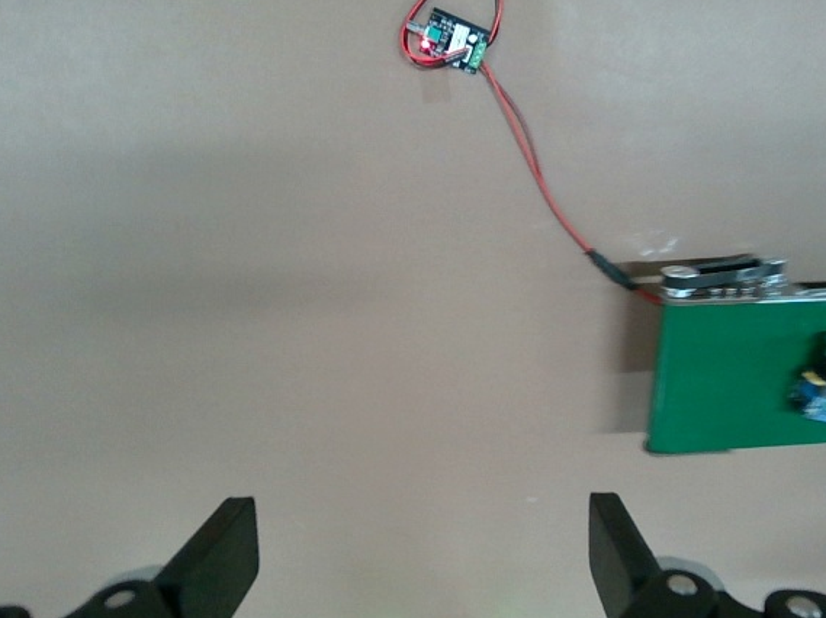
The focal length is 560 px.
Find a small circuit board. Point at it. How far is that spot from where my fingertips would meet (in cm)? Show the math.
Where the fingertips would meet: at (426, 507), depth ≈ 16.4 cm
Small circuit board: at (452, 38), depth ≈ 44.1 cm
Ahead = object depth - fingertip depth = 44.1 - 16.4 = 27.7 cm
Right of the fingertips ≈ 0.3 cm
Down from the fingertips ≈ -26.5 cm
Total distance = √(ahead² + right² + down²) = √(27.7² + 0.3² + (-26.5)²) = 38.3 cm
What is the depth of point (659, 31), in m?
0.462
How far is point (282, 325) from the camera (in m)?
0.523
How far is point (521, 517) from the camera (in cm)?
62.4
